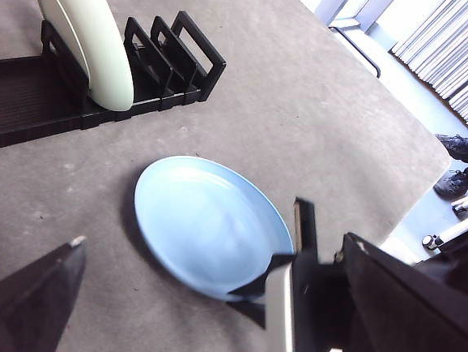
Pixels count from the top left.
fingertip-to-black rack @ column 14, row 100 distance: 400 mm.
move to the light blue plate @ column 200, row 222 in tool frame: Left by 19 mm, down by 159 mm, forward by 285 mm.
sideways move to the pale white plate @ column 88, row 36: Left by 118 mm.
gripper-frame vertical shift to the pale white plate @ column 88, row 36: Up by 56 mm.
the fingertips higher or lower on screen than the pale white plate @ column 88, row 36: Lower.
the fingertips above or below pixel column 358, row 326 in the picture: Above.
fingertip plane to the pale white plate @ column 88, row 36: 254 mm.
